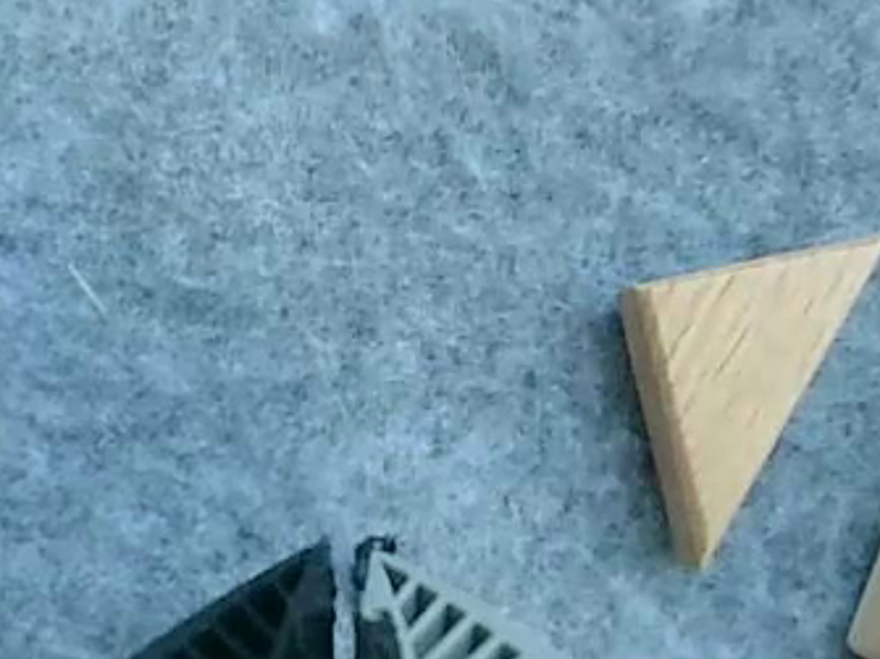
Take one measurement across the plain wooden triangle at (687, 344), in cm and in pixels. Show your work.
Real size ≈ 2.4 cm
Endpoints: (620, 307), (794, 404)
Apparent size = √((794 - 620)² + (404 - 307)²) = 199 px
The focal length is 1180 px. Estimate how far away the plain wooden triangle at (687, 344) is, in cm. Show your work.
Depth = focal length · real size / apparent size = 1180 · 2.4 / 199 = 14.2 cm
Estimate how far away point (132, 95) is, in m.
0.138
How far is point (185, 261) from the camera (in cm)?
13.7
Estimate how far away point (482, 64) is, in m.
0.147
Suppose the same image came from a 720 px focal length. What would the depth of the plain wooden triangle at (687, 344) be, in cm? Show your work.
Depth = focal length · real size / apparent size = 720 · 2.4 / 199 = 8.7 cm
